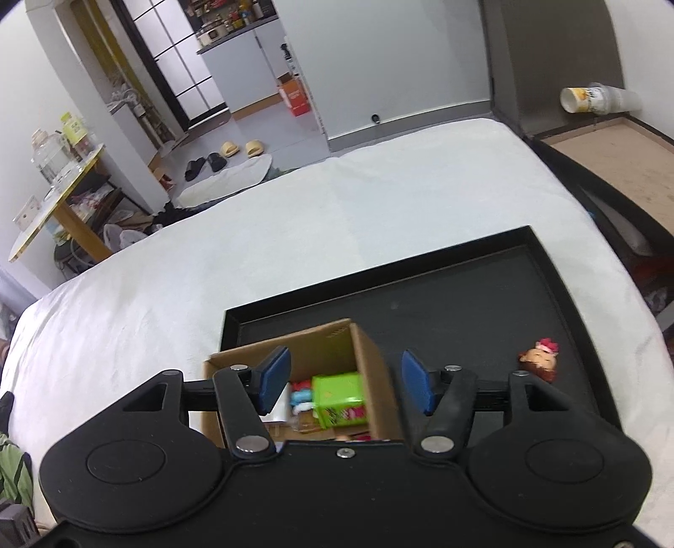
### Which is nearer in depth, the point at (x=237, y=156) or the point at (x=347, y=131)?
the point at (x=347, y=131)

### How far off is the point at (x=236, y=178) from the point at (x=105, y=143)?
approximately 0.8 m

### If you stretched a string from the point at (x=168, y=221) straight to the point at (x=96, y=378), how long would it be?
approximately 1.3 m

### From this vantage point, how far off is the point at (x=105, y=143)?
approximately 1.2 m

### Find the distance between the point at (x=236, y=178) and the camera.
approximately 1.6 m

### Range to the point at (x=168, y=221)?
approximately 1.6 m

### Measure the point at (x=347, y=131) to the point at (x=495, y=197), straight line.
approximately 1.3 m

